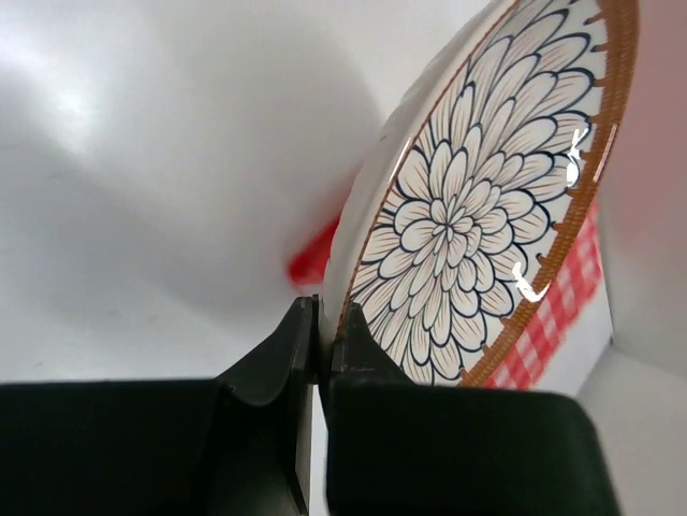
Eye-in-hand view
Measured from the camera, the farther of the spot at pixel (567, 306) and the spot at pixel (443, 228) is the spot at pixel (567, 306).
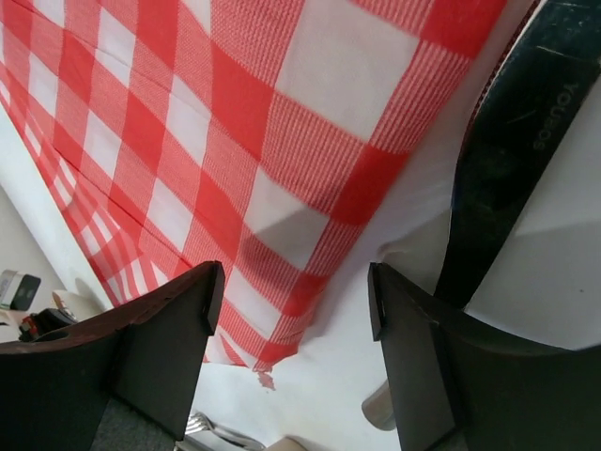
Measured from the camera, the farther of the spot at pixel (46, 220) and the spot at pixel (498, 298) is the spot at pixel (46, 220).
